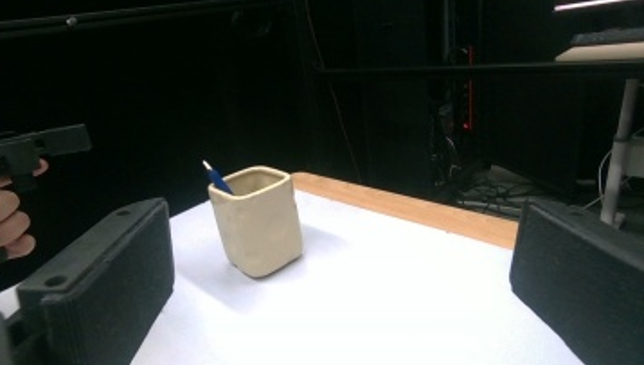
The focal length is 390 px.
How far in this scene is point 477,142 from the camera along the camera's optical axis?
2133 mm

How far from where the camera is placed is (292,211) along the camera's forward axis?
453 mm

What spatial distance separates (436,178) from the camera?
1.83m

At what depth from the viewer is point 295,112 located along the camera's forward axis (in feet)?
4.89

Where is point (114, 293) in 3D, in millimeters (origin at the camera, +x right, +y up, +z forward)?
(-38, -21, 70)

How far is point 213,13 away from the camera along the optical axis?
3.689ft

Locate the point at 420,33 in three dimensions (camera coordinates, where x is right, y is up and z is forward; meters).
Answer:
(0.342, 0.525, 1.404)

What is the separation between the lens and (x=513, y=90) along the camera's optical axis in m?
1.82

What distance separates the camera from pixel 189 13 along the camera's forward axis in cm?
104.3

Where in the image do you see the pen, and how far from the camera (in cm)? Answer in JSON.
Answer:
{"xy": [216, 177], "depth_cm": 45.4}

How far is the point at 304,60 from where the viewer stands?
4.620 ft

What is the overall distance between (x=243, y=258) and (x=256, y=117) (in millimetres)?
958

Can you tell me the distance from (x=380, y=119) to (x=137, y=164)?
3.235 ft

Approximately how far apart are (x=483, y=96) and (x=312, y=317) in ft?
6.32

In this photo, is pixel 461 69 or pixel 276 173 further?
pixel 461 69

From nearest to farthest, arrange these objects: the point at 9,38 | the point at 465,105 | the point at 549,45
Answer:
the point at 9,38
the point at 549,45
the point at 465,105

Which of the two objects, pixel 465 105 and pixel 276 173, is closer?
pixel 276 173

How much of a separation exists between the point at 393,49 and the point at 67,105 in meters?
1.08

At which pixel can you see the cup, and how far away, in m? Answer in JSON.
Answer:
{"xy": [258, 220], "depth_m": 0.423}
